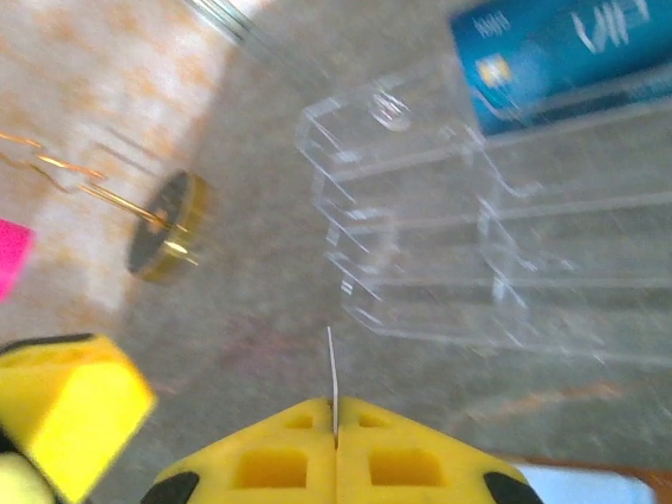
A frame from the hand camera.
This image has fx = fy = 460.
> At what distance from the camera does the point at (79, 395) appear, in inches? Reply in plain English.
Along the camera's viewing axis, the point at (79, 395) is 5.6 in out.
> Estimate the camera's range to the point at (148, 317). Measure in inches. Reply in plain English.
The camera sees the point at (148, 317) at a depth of 21.6 in.
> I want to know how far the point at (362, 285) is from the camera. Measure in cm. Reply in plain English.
Along the camera's viewing axis, the point at (362, 285) is 32.0 cm out.
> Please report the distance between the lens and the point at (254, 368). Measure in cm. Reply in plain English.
The camera sees the point at (254, 368) at a depth of 36.8 cm.
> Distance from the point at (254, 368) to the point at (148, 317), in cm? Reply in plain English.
As the crow flies, the point at (148, 317) to the point at (254, 368) is 24.2 cm.
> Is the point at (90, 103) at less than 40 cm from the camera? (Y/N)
N
